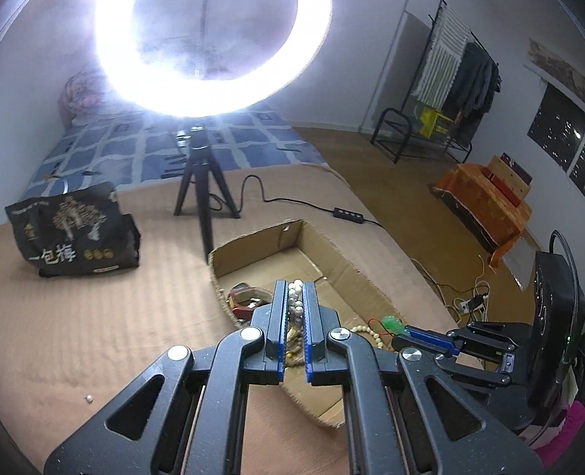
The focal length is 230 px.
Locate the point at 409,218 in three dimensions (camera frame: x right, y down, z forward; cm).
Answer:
(64.9, -10.1, 117.4)

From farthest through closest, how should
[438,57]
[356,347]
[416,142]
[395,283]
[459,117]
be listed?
1. [416,142]
2. [459,117]
3. [438,57]
4. [395,283]
5. [356,347]

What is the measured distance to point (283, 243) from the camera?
382 mm

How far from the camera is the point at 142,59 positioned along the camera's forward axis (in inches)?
6.19

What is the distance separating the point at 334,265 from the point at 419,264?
779 mm

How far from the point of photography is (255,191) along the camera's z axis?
497mm

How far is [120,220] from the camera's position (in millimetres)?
249

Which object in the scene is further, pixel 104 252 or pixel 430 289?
pixel 430 289

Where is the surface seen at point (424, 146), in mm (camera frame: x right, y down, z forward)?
(1544, -1052, 2257)

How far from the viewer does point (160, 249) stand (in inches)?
13.57

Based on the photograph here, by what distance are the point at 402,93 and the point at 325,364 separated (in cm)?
248.1

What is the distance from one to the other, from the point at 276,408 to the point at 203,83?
15.37 inches

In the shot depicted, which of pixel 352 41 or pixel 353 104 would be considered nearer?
pixel 352 41

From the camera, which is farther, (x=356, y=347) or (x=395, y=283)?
(x=395, y=283)

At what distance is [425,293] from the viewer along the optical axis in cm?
40.4

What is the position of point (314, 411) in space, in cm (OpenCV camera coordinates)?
(2.7, 21.3, 22.6)

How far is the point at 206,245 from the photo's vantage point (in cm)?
34.6

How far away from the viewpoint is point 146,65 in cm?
16.5

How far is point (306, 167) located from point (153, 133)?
52.7 centimetres

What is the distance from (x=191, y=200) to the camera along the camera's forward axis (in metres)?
0.44

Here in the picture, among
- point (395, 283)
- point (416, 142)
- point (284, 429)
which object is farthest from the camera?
point (416, 142)

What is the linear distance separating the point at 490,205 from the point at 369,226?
4.145 feet

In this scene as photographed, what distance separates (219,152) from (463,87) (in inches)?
85.30
